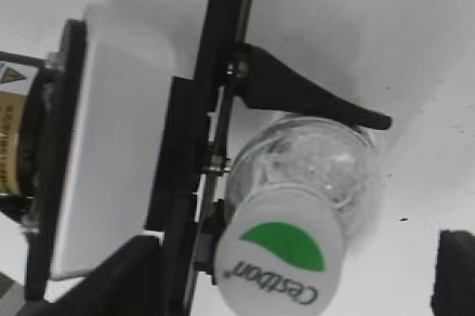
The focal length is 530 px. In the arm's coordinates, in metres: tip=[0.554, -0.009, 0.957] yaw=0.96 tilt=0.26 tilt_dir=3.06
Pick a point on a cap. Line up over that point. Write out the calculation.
Cap: pixel (278, 273)
Spot straight below the gripper: (300, 273)
Gap right in the picture: about -0.005 m
Gap up in the picture: about 0.000 m
Picture right, in the arm's axes = (cos(yaw), sin(yaw)) = (cos(0.96), sin(0.96)) = (0.574, 0.819)
Picture up, in the arm's axes = (-sin(yaw), cos(yaw)) = (-0.819, 0.574)
Move = gap right * picture right + gap up * picture up = -0.005 * (0.574, 0.819) + 0.000 * (-0.819, 0.574) = (-0.003, -0.004) m
New position = tip + move = (0.554, -0.009) + (-0.003, -0.004) = (0.551, -0.013) m
Distance to move = sqrt((-0.003)^2 + (-0.004)^2) = 0.005 m
Already lined up (within 0.02 m)? 0.005 < 0.02, so yes
